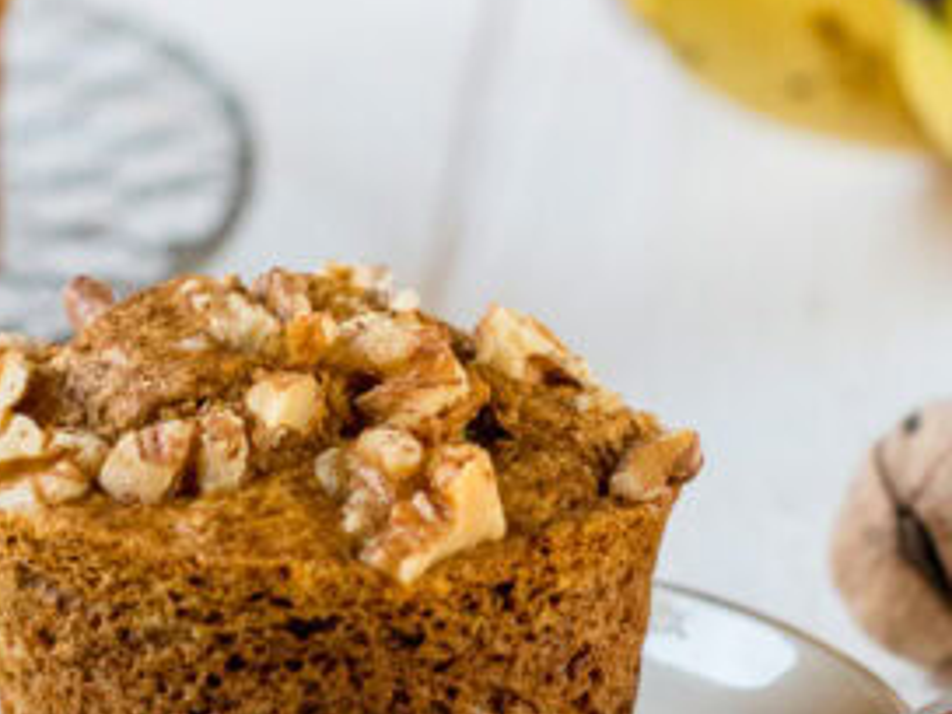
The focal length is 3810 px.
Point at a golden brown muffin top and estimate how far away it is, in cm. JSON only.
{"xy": [306, 414], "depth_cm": 35.4}
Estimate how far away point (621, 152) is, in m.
0.637
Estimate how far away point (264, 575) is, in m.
0.345
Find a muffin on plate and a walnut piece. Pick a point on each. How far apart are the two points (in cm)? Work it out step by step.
Muffin on plate: pixel (302, 582), depth ≈ 34.5 cm
Walnut piece: pixel (439, 516), depth ≈ 34.4 cm
Offset in the image plane ≈ 1.4 cm
Depth offset = 34.5 - 34.4 = 0.1 cm
Distance = √(offset in the image plane² + depth offset²) = √(1.4² + 0.1²) = 1.4 cm
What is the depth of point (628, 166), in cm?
62.9
